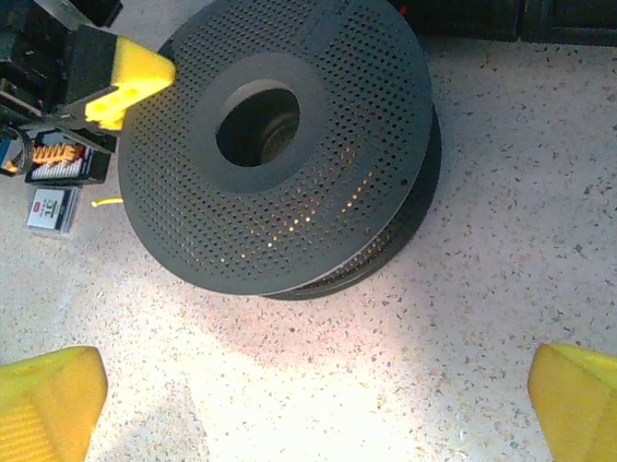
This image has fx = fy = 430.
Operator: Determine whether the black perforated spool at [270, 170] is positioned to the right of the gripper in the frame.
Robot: nope
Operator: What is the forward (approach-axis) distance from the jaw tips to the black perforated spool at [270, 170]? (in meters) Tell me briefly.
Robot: 0.152 m.
